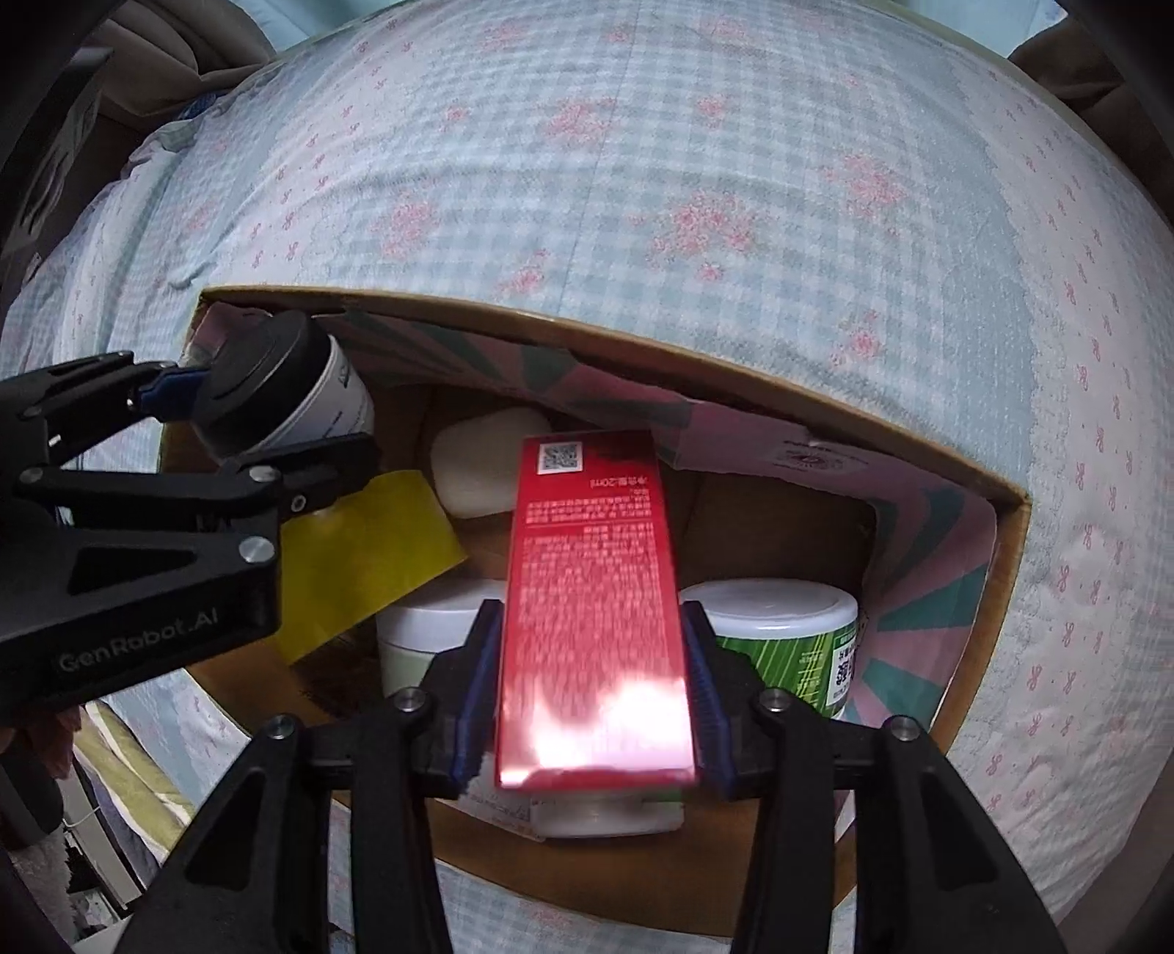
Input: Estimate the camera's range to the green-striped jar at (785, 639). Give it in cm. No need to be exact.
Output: 11 centimetres.
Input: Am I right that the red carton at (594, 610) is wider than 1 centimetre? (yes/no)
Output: Yes.
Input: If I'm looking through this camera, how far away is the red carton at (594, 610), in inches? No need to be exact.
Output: 4 inches.
